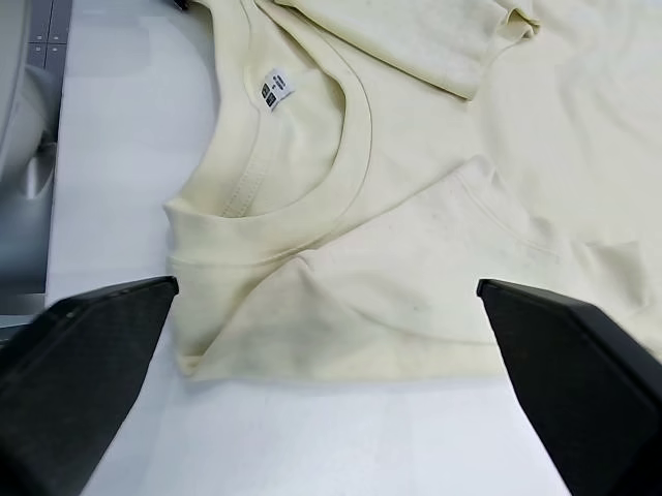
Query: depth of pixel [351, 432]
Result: 135 millimeters
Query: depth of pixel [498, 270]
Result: 173 millimeters
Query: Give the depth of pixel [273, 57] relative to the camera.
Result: 174 millimeters
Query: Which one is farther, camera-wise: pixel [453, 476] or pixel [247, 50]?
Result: pixel [247, 50]
